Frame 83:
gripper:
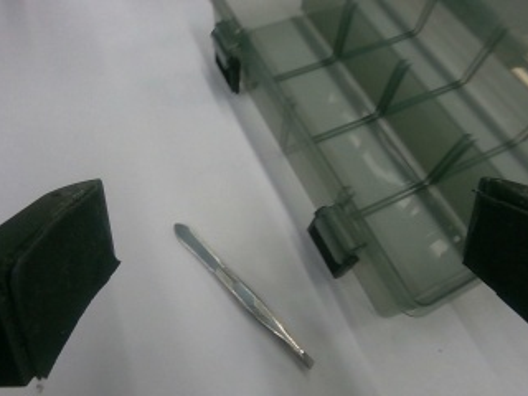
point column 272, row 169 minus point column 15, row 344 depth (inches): 5.2
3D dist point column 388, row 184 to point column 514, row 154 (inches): 3.0
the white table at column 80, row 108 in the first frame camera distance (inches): 8.0
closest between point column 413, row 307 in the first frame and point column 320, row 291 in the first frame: point column 413, row 307 in the first frame
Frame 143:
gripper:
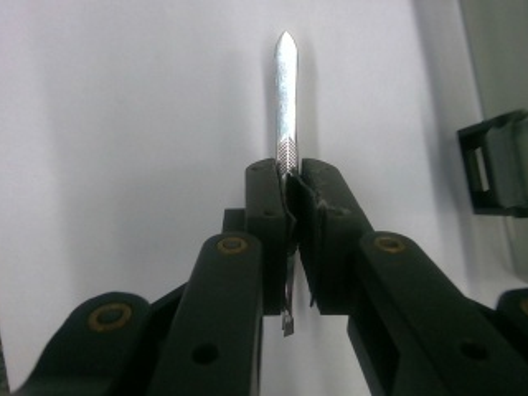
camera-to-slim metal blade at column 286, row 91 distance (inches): 4.2
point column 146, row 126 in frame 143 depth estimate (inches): 4.8
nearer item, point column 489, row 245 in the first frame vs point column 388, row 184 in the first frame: point column 489, row 245 in the first frame
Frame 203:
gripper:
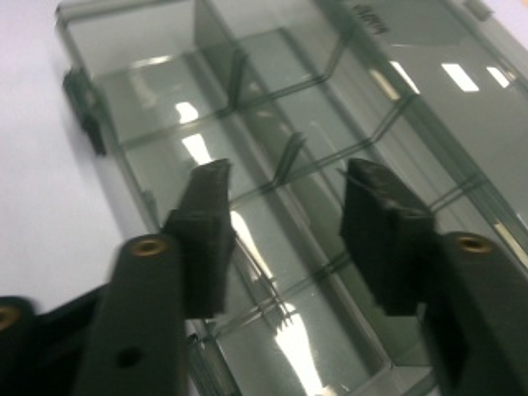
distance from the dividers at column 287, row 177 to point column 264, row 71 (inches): 2.9
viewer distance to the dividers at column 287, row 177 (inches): 6.8
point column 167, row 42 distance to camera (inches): 7.5
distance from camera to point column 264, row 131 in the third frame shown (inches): 6.6
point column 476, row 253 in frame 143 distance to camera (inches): 4.5
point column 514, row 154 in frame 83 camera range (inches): 7.8
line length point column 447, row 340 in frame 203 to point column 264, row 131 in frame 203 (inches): 4.8
